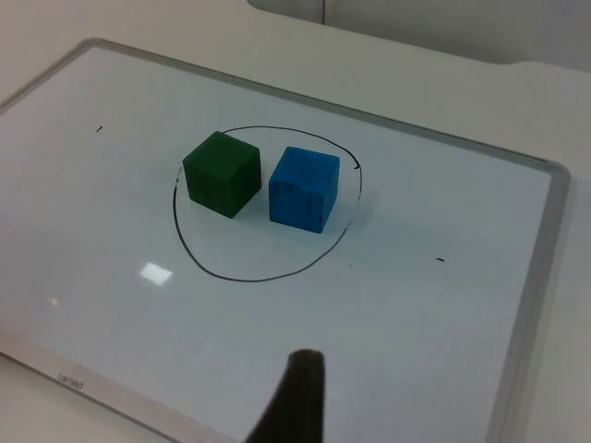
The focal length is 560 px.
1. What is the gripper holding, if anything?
Nothing
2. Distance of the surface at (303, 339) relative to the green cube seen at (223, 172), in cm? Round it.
16cm
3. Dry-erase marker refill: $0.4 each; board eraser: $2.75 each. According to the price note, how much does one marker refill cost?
One marker refill costs $0.4.
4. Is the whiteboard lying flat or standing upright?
The whiteboard is lying flat.
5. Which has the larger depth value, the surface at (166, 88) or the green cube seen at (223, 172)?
the surface at (166, 88)
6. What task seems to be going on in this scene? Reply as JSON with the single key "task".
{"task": "moving coloured cubes into or out of a drawn circle"}
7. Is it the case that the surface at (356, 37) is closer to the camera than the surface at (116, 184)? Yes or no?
no
